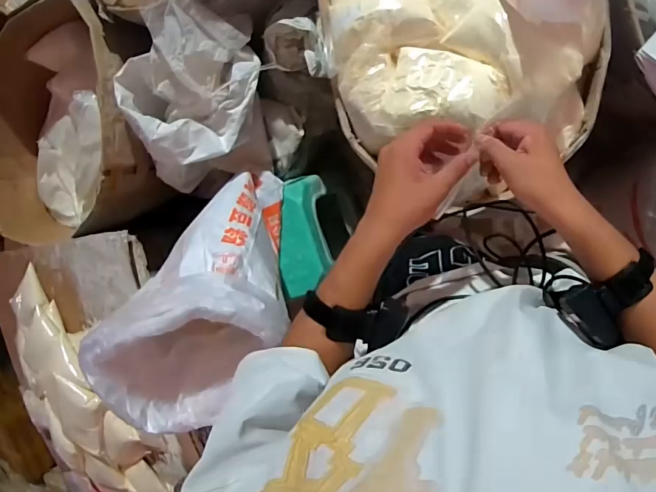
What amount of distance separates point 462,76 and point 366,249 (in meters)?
0.382

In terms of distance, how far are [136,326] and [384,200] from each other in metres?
0.462

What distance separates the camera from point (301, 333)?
470mm

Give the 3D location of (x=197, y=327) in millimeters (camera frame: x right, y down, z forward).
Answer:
(-326, 196, 1064)

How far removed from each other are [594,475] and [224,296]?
0.579 m

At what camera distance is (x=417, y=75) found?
2.277 ft

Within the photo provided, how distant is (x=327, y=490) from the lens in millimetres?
265

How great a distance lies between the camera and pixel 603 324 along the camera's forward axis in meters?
0.391

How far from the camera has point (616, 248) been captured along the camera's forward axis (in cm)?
37.9

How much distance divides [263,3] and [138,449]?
1118 millimetres

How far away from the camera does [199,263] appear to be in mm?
768

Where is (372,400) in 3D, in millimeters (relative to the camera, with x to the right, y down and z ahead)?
(28, 117, 334)

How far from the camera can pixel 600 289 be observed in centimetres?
39.1

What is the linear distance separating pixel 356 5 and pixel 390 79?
149 millimetres

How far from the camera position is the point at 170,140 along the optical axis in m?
0.921

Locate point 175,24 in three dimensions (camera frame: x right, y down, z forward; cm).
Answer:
(-35.3, -43.5, 84.4)

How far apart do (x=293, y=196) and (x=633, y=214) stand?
820 mm

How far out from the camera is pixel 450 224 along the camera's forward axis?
3.064ft
